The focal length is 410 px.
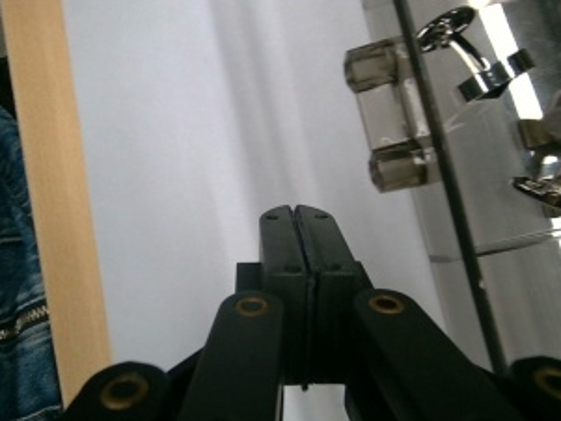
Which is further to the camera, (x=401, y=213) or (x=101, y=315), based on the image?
(x=101, y=315)

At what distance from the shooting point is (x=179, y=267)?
0.180 metres

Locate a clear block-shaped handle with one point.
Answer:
[386, 114]

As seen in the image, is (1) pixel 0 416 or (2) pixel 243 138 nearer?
(2) pixel 243 138

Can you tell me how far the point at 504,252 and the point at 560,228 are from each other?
2.4 centimetres

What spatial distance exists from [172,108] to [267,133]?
0.152ft

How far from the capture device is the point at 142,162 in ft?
0.606

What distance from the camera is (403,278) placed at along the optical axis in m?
0.174

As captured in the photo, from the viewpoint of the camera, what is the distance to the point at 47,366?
206 mm

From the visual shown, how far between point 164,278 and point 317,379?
0.115 meters

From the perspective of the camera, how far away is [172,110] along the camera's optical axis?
18.6 centimetres

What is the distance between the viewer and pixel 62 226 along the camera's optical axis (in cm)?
20.5

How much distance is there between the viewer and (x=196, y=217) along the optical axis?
181 mm

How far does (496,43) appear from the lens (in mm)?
176

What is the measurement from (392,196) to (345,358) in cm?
10.9

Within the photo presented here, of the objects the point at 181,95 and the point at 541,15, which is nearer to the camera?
the point at 541,15

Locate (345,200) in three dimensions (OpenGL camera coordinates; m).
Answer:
(0.028, 0.004, -0.178)

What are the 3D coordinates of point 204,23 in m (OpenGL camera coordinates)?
(-0.036, 0.089, -0.189)
